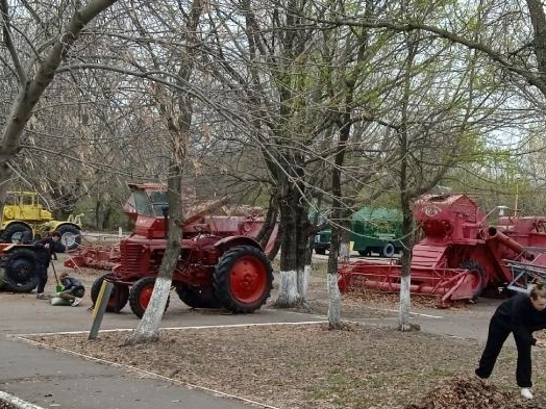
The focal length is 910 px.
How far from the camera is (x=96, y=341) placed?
1370cm

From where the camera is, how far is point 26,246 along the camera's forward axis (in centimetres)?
2167

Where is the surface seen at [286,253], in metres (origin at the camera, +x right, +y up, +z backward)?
(0.27, -1.02, -18.92)

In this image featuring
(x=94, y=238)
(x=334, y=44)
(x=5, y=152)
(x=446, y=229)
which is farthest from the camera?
(x=94, y=238)

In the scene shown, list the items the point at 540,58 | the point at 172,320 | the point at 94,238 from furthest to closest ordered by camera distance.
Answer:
the point at 94,238
the point at 172,320
the point at 540,58

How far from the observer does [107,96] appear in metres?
6.94

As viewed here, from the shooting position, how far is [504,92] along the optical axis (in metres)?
13.2

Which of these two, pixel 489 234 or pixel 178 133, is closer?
pixel 178 133

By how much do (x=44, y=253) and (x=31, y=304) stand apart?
2421 mm

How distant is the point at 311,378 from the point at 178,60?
5488mm

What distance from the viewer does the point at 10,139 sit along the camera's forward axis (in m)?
6.34

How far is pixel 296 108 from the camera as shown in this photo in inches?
397

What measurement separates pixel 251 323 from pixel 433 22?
6755 millimetres

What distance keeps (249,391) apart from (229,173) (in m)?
6.00

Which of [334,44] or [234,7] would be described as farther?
[334,44]

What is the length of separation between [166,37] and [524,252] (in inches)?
781

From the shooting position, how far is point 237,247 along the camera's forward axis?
18.0 metres

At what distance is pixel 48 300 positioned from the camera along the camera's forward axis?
66.6ft

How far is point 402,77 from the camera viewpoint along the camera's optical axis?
11.9 metres

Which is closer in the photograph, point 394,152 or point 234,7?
point 234,7

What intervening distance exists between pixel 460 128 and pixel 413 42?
161 centimetres

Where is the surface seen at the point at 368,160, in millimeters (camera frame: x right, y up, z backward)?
(1642, 749, -15722)

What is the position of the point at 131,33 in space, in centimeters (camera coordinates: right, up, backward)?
(-102, 123, -664)
